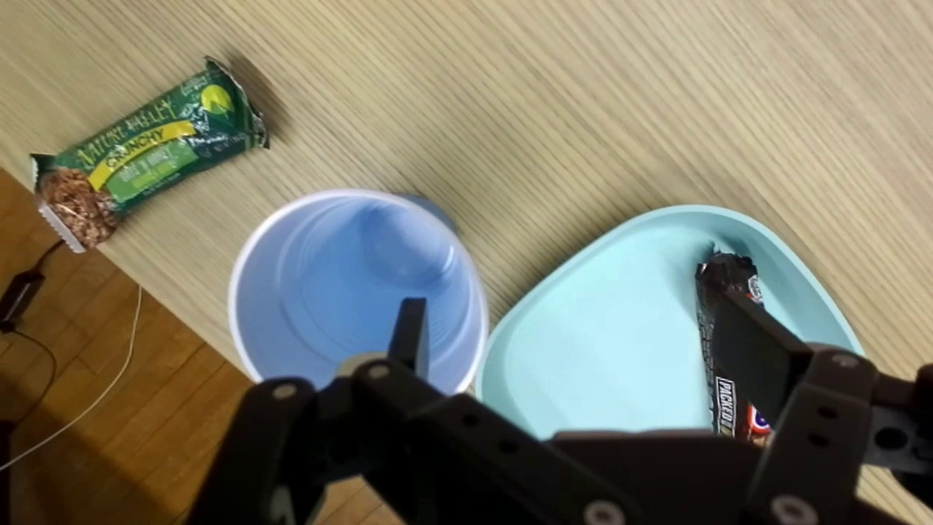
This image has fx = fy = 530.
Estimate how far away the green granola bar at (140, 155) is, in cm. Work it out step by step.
Real size ≈ 12.8 cm
Edges: (40, 213), (246, 95)
Size in pixels = √((246 - 40)² + (213 - 95)²) = 237 px
Distance = focal length × real size / size in pixels = 530 × 12.8 / 237 = 28.6 cm
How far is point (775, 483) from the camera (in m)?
0.08
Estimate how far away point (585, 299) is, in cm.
30.4
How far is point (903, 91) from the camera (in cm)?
27.1
